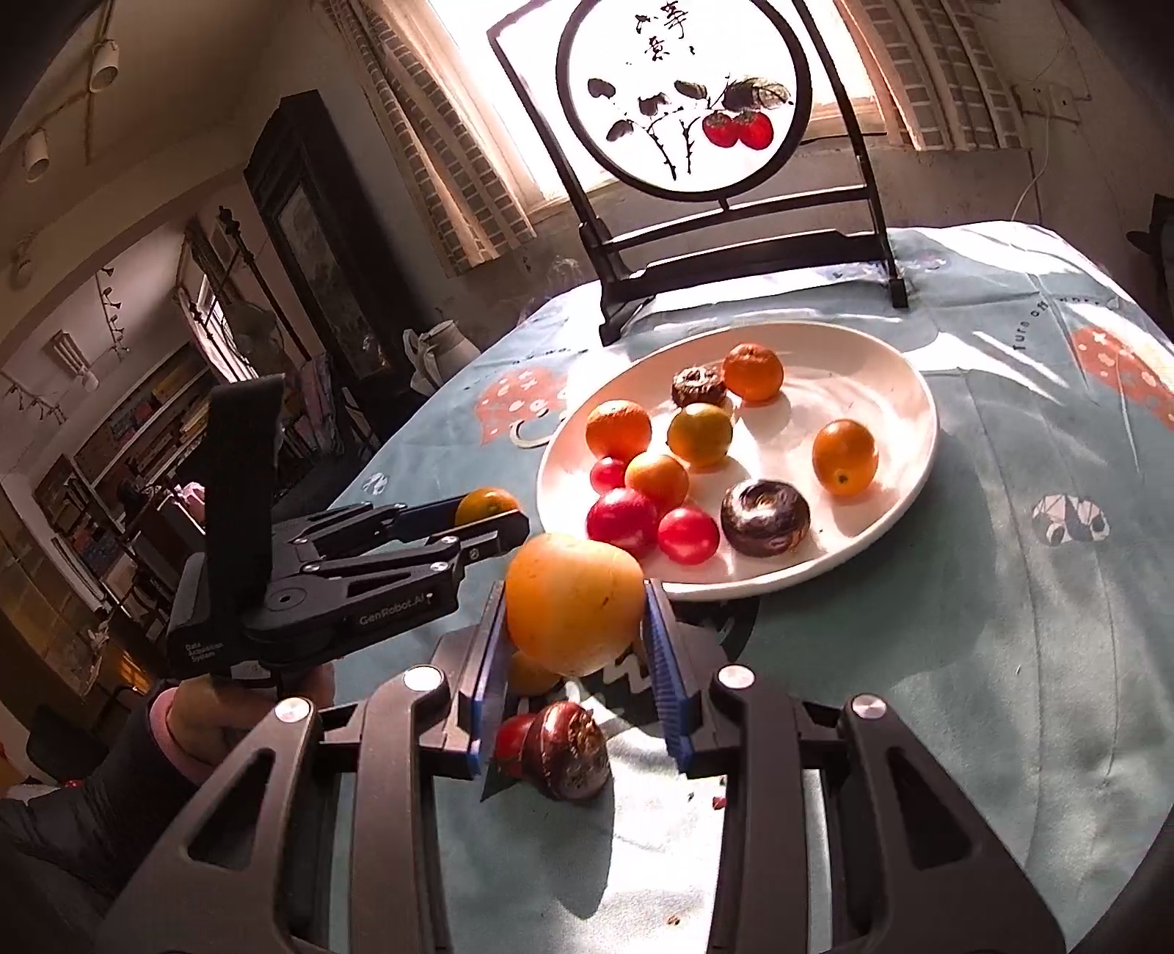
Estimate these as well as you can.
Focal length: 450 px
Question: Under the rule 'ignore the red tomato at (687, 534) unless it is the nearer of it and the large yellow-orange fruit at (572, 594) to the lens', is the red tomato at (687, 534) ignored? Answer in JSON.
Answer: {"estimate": "yes"}

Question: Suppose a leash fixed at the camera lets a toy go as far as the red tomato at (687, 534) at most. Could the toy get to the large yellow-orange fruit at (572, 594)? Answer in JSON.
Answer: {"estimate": "yes"}

